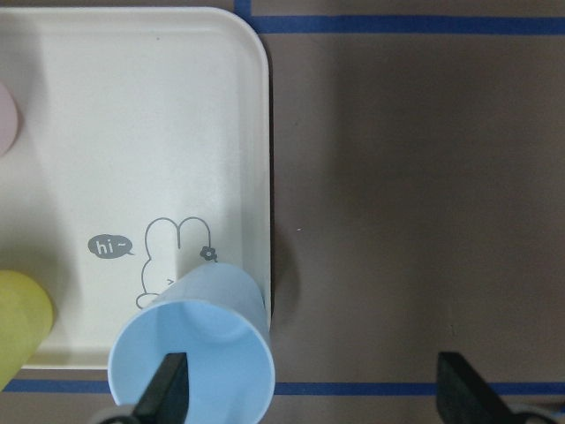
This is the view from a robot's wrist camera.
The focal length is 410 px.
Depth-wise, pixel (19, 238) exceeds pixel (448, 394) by 12.6 centimetres.
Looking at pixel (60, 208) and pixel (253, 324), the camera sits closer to pixel (253, 324).
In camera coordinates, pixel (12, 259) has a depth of 26.4 centimetres.
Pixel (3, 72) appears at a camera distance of 24.1 centimetres.
